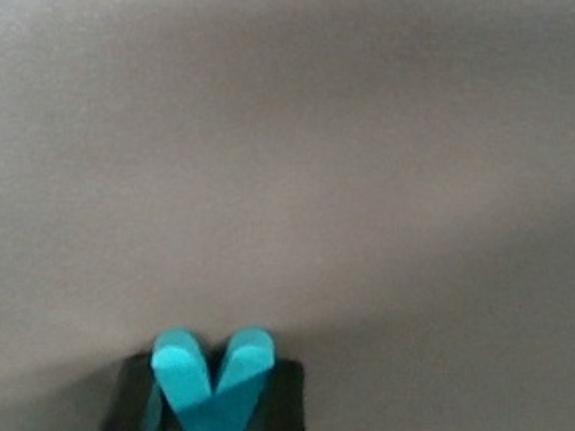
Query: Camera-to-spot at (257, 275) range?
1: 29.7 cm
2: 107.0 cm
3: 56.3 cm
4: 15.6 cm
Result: 4: 15.6 cm
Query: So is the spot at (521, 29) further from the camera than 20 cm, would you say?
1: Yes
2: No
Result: 2: No
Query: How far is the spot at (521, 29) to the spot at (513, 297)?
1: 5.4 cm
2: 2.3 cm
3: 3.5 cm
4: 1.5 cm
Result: 1: 5.4 cm
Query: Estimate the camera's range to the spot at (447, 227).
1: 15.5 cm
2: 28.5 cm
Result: 1: 15.5 cm
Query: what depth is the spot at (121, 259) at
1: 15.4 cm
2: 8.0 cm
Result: 1: 15.4 cm
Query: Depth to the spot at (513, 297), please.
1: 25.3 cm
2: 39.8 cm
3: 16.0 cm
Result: 3: 16.0 cm
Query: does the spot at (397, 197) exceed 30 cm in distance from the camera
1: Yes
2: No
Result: 2: No
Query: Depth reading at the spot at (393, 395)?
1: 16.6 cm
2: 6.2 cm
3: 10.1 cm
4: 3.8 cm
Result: 1: 16.6 cm
